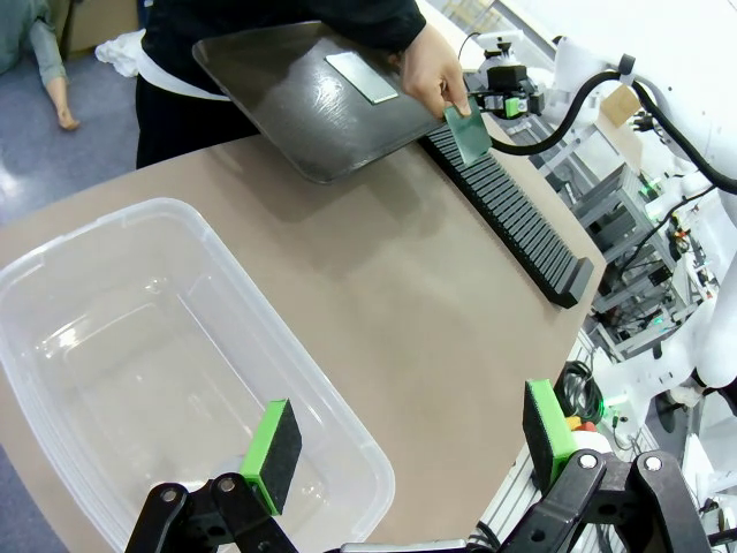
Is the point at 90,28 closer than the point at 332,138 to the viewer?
No

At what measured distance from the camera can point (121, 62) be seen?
1.611 meters

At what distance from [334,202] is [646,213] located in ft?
7.662

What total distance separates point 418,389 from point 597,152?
12.555 ft

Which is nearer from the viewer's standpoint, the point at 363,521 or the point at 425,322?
the point at 363,521

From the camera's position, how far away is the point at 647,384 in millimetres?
794

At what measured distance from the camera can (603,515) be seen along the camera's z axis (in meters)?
0.083

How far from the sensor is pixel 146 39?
0.559 metres

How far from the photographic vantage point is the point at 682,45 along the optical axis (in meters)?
2.429

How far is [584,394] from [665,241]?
1.837 metres

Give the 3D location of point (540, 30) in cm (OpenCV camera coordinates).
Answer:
(135.0, -197.8, 266.8)

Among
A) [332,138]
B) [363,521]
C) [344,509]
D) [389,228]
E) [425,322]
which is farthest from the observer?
[389,228]

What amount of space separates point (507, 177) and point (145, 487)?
871mm

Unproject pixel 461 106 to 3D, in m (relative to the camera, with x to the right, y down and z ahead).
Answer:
(0.126, -0.240, 0.527)

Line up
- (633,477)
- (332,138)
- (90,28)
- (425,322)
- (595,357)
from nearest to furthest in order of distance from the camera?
(633,477), (332,138), (425,322), (595,357), (90,28)

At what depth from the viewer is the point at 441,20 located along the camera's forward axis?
140.5 cm

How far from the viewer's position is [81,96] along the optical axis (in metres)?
1.467

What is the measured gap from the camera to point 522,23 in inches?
108.50

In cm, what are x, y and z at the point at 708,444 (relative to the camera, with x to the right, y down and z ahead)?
(292.5, 138.8, 252.7)

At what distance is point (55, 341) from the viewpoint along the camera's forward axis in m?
0.314

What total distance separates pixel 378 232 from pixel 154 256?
1.071 feet

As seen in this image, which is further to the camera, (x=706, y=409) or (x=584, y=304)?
(x=706, y=409)

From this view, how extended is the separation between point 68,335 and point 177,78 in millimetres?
464
